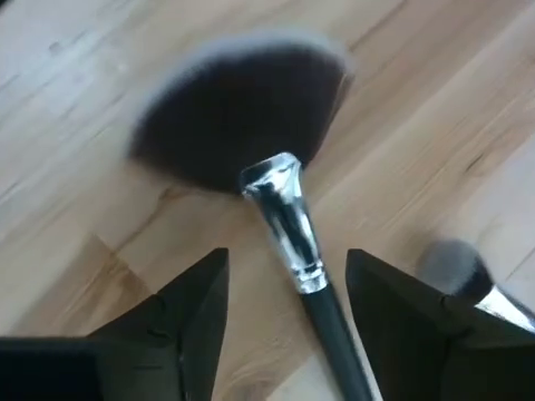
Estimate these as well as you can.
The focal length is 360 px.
fingertip-to-slim black makeup brush at column 234, row 123 distance: 0.05 meters
TCP correction for the small brush at column 451, row 271: right 0.07 meters / down 0.02 meters
axial distance tip to the small brush at column 451, row 271: 0.03 meters
EE vertical move in image to aim at the silver ferrule at column 271, row 187: up
depth at the silver ferrule at column 271, row 187: 0.10 meters
